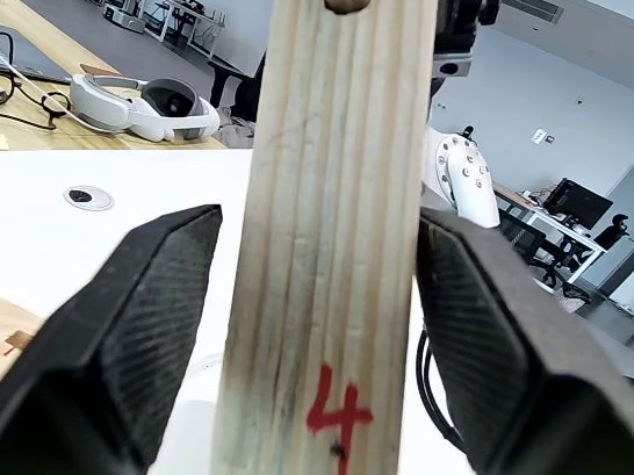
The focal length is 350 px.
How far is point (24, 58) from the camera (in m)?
0.769
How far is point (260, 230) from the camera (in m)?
0.083
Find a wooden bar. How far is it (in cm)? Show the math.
Position in the image: (311, 398)
Edges: (249, 189), (418, 204)
Size in the image = √((418 − 249)² + (204 − 189)²) = 170 px
Physical size ≈ 4.0 cm
Distance from the camera = focal length × physical size ÷ size in the image = 350 × 4.0 ÷ 170 = 8.2 cm
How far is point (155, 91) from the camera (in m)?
0.813
